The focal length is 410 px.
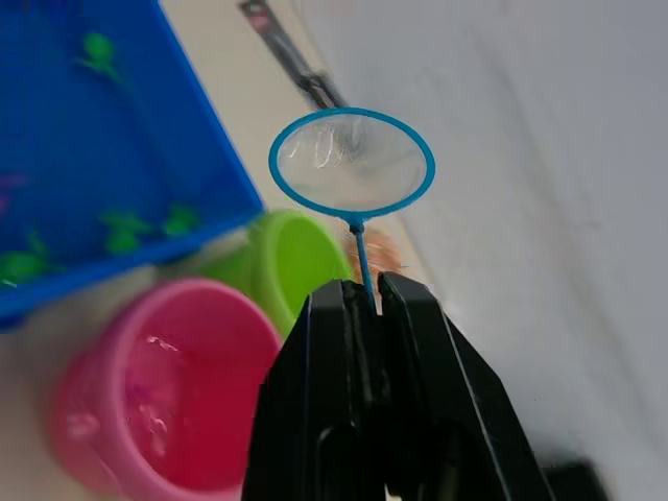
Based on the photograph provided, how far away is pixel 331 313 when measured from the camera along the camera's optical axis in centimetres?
7.2

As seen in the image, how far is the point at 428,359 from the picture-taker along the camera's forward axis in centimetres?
6.3

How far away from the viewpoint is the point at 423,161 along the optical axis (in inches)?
7.51

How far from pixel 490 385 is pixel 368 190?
13.1 cm

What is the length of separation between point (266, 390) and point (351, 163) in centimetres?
14.5

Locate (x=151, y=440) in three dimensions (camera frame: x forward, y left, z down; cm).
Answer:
(22.9, 10.3, 10.9)

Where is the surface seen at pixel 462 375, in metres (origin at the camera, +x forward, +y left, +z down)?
(0.062, -0.020, 0.019)

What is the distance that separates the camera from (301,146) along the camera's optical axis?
19.3 centimetres

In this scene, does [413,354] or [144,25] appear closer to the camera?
[413,354]

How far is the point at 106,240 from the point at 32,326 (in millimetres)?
71

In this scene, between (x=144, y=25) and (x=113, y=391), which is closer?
(x=113, y=391)

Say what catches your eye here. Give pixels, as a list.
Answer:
- net (353,163)

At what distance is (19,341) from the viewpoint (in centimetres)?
20.7

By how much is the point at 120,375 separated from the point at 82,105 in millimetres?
219

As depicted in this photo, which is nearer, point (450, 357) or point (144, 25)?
point (450, 357)

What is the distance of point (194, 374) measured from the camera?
25.4cm

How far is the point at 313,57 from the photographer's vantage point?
74.9cm

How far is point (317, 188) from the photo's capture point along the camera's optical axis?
7.19 inches
